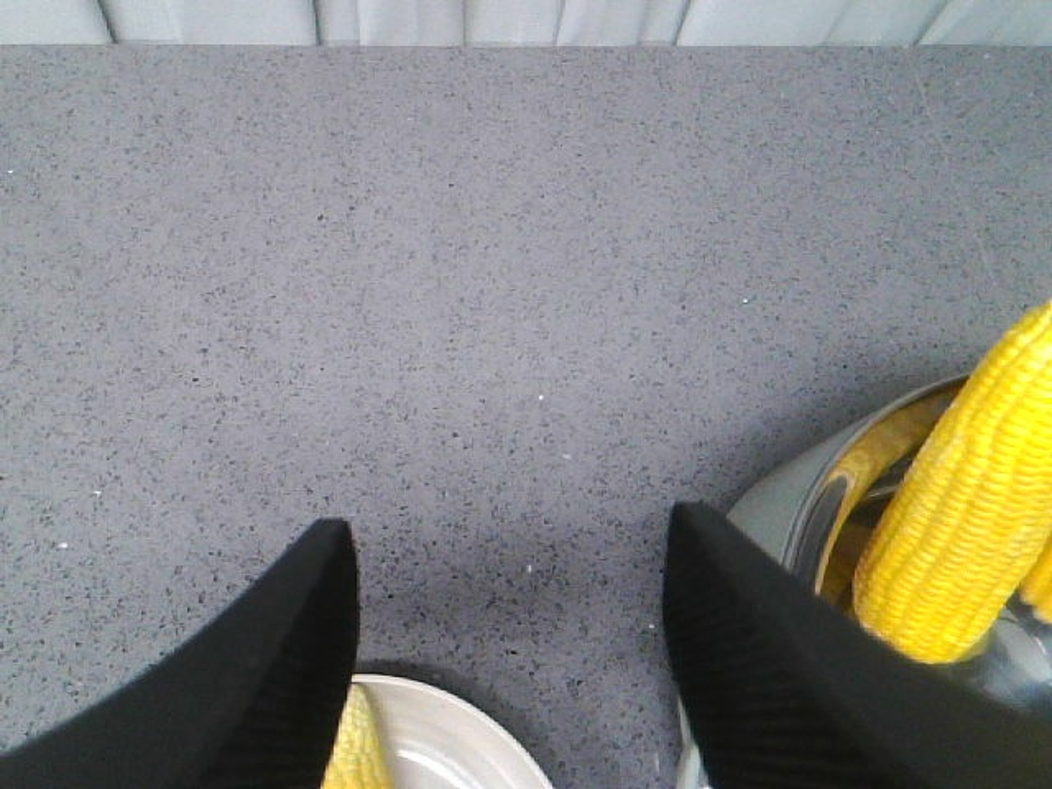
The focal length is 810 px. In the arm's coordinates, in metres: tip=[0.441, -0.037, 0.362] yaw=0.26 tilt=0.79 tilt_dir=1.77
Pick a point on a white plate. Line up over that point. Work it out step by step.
White plate: pixel (444, 743)
Going straight down, the gripper lands at: (453, 667)
Offset right in the picture ≈ -0.003 m
Offset up in the picture ≈ -0.032 m
Picture right, in the arm's axes = (cos(yaw), sin(yaw)) = (cos(0.26), sin(0.26)) = (0.966, 0.257)
Picture up, in the arm's axes = (-sin(yaw), cos(yaw)) = (-0.257, 0.966)
Move = offset right × picture right + offset up × picture up = -0.003 × (0.966, 0.257) + (-0.032) × (-0.257, 0.966) = (0.005, -0.032) m
New position = tip + move = (0.441, -0.037) + (0.005, -0.032) = (0.446, -0.069) m
Length of the move = √(0.005² + (-0.032)²) = 0.032 m
Lined up already (within 0.02 m)? 0.032 ≥ 0.02, so no
